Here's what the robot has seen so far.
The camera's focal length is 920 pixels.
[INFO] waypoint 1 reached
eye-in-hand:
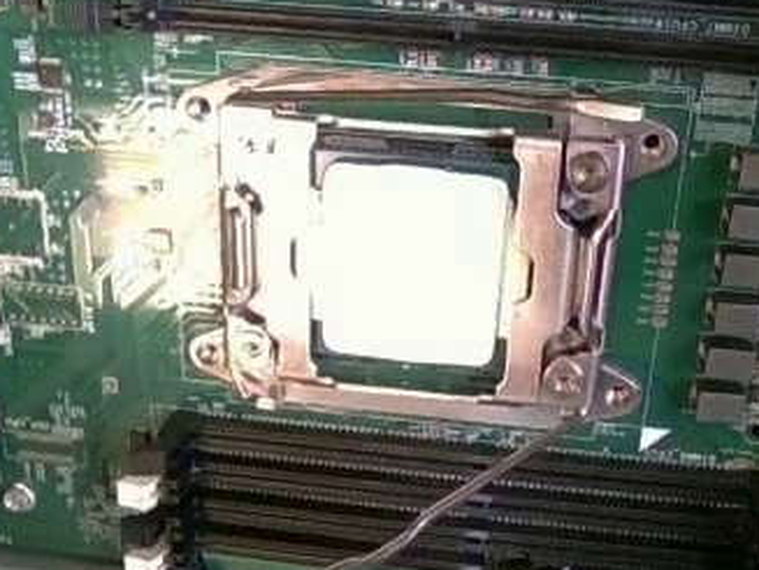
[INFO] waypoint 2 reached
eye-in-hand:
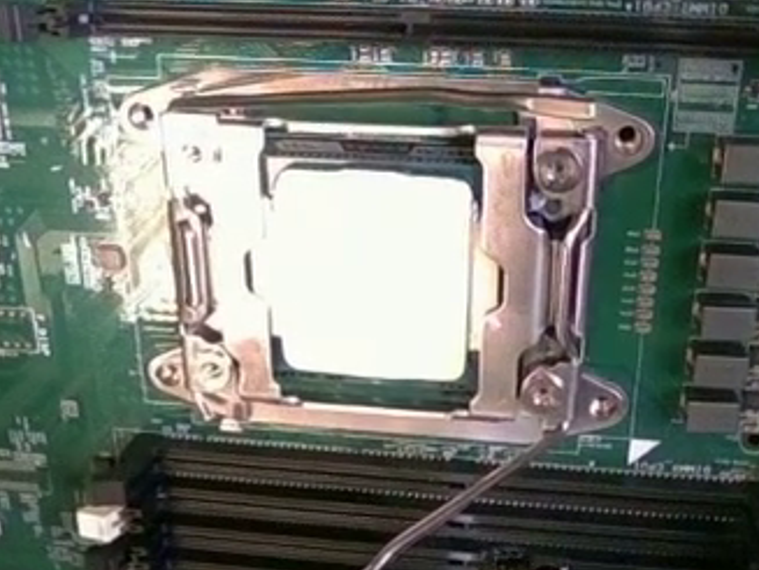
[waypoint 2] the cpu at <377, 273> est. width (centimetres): 4.3
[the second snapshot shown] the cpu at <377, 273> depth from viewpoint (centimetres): 17.7
